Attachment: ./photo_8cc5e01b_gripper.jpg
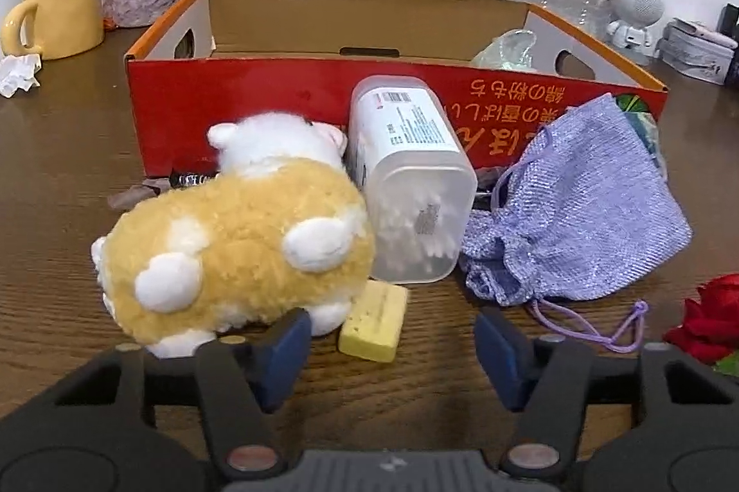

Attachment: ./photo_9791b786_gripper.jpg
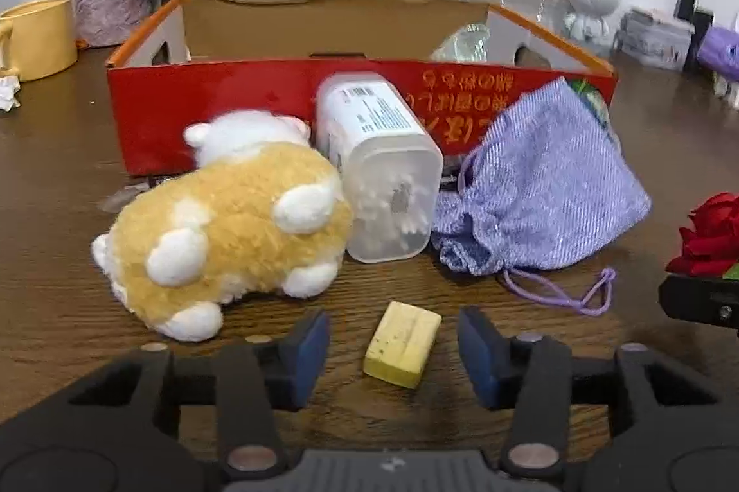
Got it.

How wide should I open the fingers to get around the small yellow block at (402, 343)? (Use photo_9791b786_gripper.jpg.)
2.2 cm
